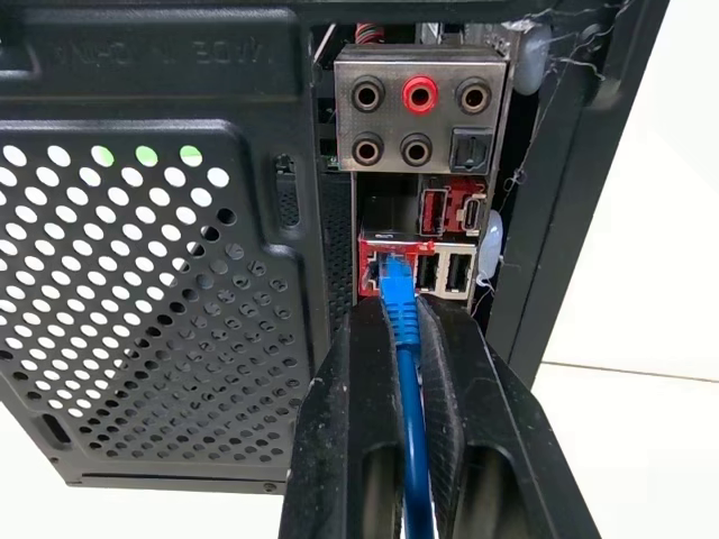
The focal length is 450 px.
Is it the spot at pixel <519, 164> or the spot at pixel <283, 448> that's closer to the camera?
The spot at pixel <519, 164>.
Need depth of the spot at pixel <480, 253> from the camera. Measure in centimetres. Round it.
Roughly 12 centimeters.
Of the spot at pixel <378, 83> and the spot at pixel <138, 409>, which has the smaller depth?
The spot at pixel <378, 83>, it seems.
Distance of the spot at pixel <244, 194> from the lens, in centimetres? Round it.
Looks like 11 centimeters.
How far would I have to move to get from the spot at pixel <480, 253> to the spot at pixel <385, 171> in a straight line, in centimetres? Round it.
Looks like 4 centimeters.
